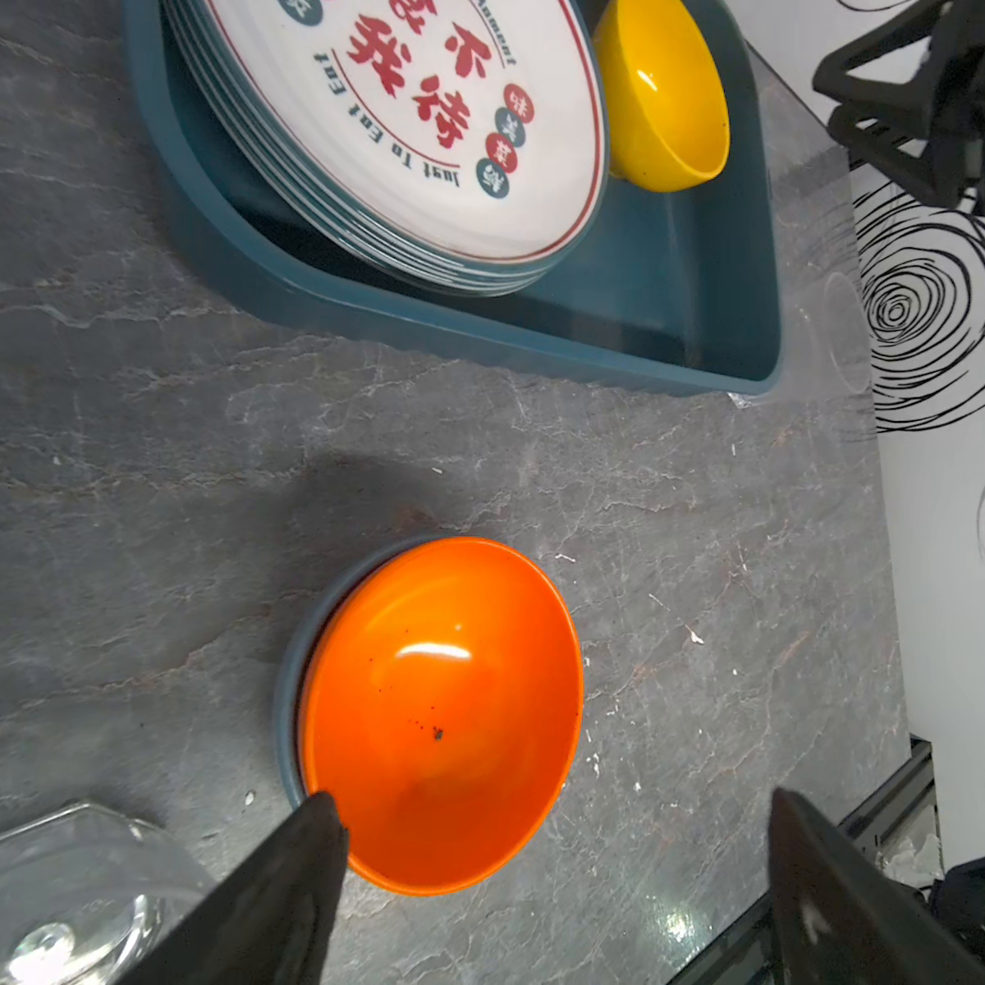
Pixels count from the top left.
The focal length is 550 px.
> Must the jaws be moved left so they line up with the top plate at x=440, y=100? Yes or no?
Yes
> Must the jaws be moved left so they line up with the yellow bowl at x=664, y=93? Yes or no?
No
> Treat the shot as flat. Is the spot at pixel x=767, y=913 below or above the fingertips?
Below
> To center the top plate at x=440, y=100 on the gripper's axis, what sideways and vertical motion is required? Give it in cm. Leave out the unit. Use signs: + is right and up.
(-5.0, 12.9)
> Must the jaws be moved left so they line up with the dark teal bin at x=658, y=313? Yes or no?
No
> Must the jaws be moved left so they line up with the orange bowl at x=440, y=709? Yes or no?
Yes
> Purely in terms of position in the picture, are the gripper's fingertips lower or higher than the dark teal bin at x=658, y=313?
Lower
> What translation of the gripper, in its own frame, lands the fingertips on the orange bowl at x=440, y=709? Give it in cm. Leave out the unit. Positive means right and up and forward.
(-5.0, -9.9, 12.0)
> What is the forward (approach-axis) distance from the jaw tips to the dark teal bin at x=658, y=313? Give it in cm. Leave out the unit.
34.2
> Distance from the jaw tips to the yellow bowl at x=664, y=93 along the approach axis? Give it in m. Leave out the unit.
0.374
